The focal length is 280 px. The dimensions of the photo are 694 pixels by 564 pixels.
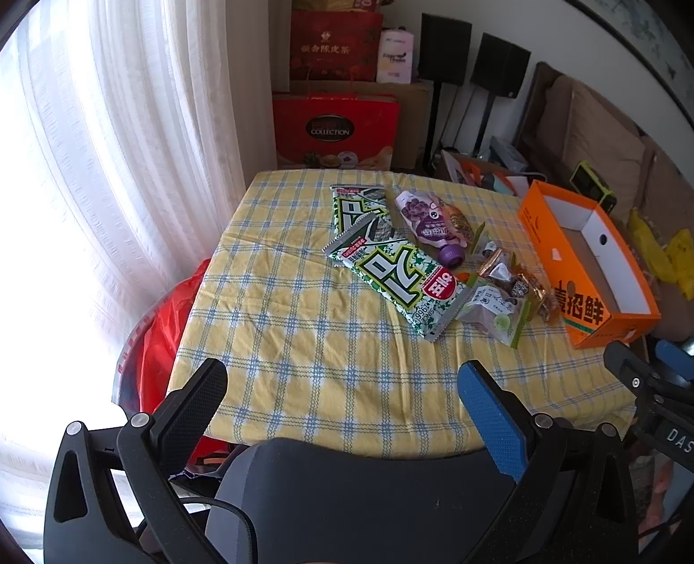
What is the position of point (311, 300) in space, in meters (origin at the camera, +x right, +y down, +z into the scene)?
(-0.035, 0.018, 0.272)

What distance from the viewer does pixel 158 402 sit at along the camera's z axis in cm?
30.6

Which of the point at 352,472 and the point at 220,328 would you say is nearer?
the point at 352,472

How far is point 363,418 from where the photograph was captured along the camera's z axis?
0.660 feet

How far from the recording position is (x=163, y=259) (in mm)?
416

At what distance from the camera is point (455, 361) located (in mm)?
234

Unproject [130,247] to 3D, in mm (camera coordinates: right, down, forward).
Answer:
(-335, -54, 328)

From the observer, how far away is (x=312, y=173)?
41.8 cm

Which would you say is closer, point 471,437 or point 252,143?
point 471,437

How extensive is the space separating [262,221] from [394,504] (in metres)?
0.343

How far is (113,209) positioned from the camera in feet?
0.892

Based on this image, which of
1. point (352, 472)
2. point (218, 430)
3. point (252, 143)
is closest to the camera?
point (352, 472)

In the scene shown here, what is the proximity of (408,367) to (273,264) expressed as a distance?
17.8 centimetres

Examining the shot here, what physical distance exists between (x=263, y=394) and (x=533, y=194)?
438 millimetres

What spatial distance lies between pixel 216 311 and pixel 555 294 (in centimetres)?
41.3

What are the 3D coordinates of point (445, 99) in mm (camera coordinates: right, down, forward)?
(389, -711, 860)

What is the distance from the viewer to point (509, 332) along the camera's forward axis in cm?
22.5

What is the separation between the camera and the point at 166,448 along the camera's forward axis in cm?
5.4

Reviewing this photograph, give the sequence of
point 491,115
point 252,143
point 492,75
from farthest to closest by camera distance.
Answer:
point 491,115, point 492,75, point 252,143

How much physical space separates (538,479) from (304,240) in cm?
31.3

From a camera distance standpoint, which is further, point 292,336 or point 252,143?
point 252,143

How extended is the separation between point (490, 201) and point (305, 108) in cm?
45.0

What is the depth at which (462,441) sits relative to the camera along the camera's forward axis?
181mm
